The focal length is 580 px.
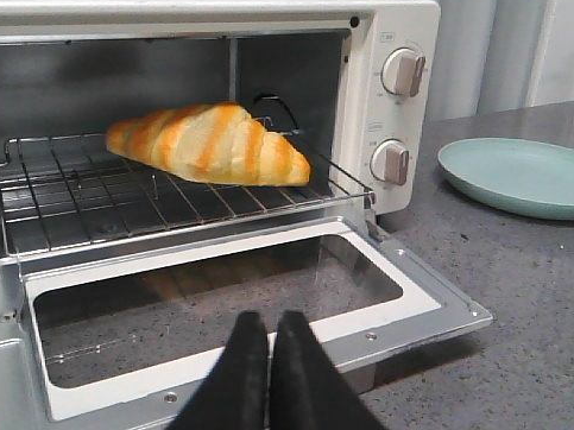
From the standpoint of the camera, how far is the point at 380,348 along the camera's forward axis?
33.4 cm

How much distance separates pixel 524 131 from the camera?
847mm

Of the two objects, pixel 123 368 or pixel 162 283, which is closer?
pixel 123 368

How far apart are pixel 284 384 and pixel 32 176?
1.634 feet

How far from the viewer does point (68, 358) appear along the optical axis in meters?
0.368

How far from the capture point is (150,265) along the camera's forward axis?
403 millimetres

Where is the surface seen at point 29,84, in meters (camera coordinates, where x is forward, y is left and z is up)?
(0.527, 0.235, 0.119)

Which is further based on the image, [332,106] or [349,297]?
[332,106]

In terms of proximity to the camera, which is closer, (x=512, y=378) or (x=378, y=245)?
(x=512, y=378)

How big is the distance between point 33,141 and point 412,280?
36.7cm

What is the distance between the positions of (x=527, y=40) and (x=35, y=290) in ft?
2.820

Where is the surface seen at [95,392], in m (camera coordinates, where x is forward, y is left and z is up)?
(0.296, 0.095, -0.088)

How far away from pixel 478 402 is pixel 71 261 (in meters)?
0.271

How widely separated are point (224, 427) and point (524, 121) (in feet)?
2.988

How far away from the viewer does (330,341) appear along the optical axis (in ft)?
1.109

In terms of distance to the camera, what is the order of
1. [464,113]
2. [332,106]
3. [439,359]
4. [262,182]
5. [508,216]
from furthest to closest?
[464,113] → [508,216] → [332,106] → [262,182] → [439,359]

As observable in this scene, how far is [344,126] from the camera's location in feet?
1.538

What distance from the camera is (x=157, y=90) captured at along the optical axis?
1.900 feet

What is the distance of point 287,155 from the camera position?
41.8cm

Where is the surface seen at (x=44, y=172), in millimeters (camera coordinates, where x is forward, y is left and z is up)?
(535, 223, 39)

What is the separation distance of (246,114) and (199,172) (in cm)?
5.8

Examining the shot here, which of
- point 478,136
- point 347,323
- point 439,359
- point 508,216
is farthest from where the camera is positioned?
point 478,136

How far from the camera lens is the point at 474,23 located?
34.34 inches
